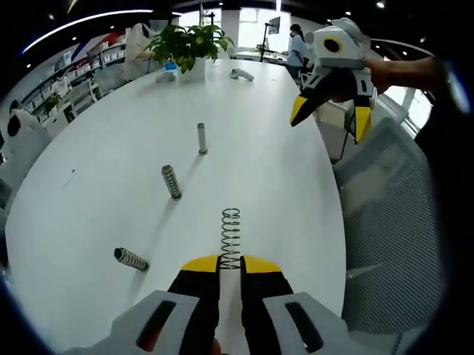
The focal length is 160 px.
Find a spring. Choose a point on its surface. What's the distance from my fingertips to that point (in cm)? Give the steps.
Where the fingertips would meet: at (237, 257), depth: about 11.6 cm
Spring: at (231, 214), depth: about 20.1 cm
Ahead = object depth - fingertip depth = 20.1 - 11.6 = 8.5 cm
Right of the fingertips: about -0.6 cm
Down from the fingertips: about -1.8 cm
Total distance = sqrt(ahead^2 + right^2 + down^2) = sqrt(8.5^2 + (-0.6)^2 + (-1.8)^2) = 8.7 cm
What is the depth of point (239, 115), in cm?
38.0
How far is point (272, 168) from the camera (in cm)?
25.8
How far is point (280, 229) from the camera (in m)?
0.190
